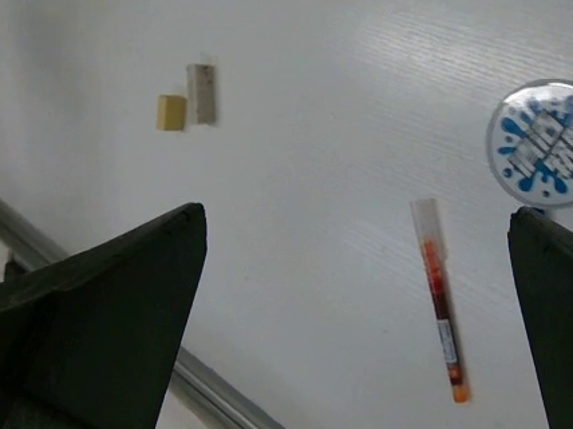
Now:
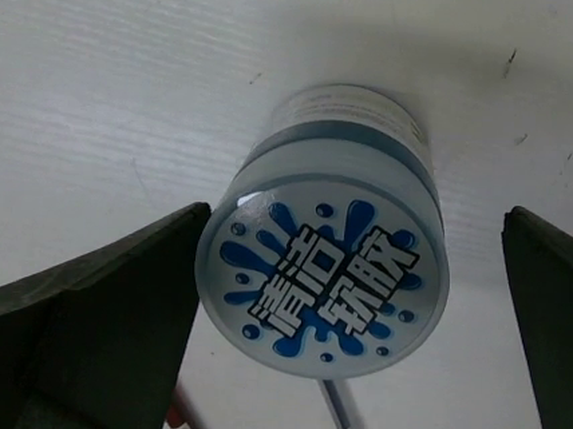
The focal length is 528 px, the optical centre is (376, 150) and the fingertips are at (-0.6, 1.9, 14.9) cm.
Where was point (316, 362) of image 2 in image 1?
[539, 196]
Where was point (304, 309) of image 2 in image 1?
[538, 161]
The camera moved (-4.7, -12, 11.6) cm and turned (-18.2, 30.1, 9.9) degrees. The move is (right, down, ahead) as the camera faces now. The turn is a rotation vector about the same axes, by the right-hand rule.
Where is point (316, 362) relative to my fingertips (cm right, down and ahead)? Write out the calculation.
Same point in image 1: (539, 196)
Lens distortion: small
With the camera's turn undone = (539, 196) rotated by (18.2, -30.1, -9.9) degrees = (244, 19)
Disparity in y = 19 - 362 = -343 px
Pixels from centre = 19 - 150 = -131 px
Depth = (focal length × move down - pixels from centre × move ahead) / disparity = (528 × (-12) - (-131) × 11.6) / (-343) = (-6336 - (-1519.6)) / (-343) = -4816.4 / (-343) = 14.0 cm
Right of the camera = (x - centre x) × depth / focal length = (316 - 376) × 14.0 / 528 = -1.6 cm
Down from the camera = (y - centre y) × depth / focal length = (362 - 150) × 14.0 / 528 = 5.6 cm
Offset = (right, down, depth) - fingertips = (-1.6, 5.6, 14.0) - (-0.6, 1.9, 14.9) = (-1.0, 3.7, -0.9) cm
Between the fingers? no
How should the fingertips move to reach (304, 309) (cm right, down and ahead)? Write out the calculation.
Same point in image 1: (538, 161)
Lens distortion: small
With the camera's turn undone = (538, 161) rotated by (18.2, -30.1, -9.9) degrees = (237, -18)
Disparity in y = -18 - 309 = -327 px
Pixels from centre = -18 - 150 = -168 px
Depth = (focal length × move down - pixels from centre × move ahead) / disparity = (528 × (-12) - (-168) × 11.6) / (-327) = (-6336 - (-1948.8)) / (-327) = -4387.2 / (-327) = 13.4 cm
Right of the camera = (x - centre x) × depth / focal length = (304 - 376) × 13.4 / 528 = -1.8 cm
Down from the camera = (y - centre y) × depth / focal length = (309 - 150) × 13.4 / 528 = 4.0 cm
Offset = (right, down, depth) - fingertips = (-1.8, 4.0, 13.4) - (-0.6, 1.9, 14.9) = (-1.2, 2.1, -1.5) cm
Between the fingers? maybe
